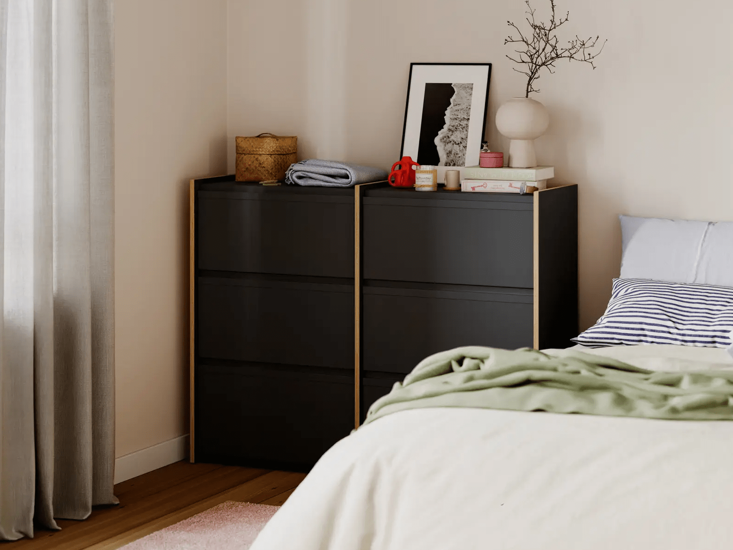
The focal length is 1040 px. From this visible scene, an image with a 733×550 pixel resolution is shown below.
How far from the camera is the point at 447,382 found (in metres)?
2.35

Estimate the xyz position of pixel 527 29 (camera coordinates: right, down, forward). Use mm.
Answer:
(588, -899, 3796)

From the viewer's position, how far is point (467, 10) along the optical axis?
3.88 meters

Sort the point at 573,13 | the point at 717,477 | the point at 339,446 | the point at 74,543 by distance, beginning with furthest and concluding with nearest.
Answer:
the point at 573,13 → the point at 74,543 → the point at 339,446 → the point at 717,477

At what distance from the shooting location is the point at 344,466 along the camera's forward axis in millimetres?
2094

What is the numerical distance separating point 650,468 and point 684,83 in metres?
2.05

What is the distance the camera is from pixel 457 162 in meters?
3.89

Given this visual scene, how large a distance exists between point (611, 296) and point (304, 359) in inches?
44.5

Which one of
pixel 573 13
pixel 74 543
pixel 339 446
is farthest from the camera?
pixel 573 13

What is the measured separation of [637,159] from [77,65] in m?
1.92

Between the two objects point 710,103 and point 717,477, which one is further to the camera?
point 710,103

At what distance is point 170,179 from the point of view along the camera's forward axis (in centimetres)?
396

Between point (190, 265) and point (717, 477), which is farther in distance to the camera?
point (190, 265)

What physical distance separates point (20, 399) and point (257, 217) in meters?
1.11

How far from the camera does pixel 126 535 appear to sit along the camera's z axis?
127 inches

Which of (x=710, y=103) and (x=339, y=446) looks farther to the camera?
(x=710, y=103)

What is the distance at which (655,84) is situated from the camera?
143 inches

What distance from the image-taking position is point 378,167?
4085mm

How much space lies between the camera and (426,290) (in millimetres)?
3626

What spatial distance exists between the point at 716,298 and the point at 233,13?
7.40 feet

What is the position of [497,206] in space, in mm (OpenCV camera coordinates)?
(442, -231, 3502)

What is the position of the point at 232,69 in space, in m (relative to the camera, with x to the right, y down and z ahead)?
(-0.55, -0.85, 4.28)

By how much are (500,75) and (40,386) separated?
6.41 feet
